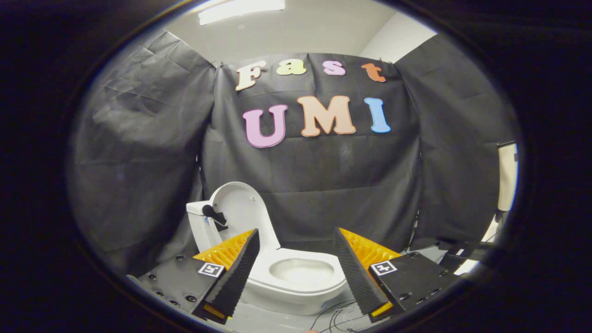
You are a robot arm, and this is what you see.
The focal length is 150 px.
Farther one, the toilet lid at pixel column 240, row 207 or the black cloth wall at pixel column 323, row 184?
black cloth wall
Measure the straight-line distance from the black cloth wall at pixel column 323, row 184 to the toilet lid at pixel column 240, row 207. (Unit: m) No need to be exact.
0.50
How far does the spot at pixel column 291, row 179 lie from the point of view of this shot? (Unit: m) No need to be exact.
0.90
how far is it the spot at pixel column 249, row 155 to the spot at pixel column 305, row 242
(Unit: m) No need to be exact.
0.73
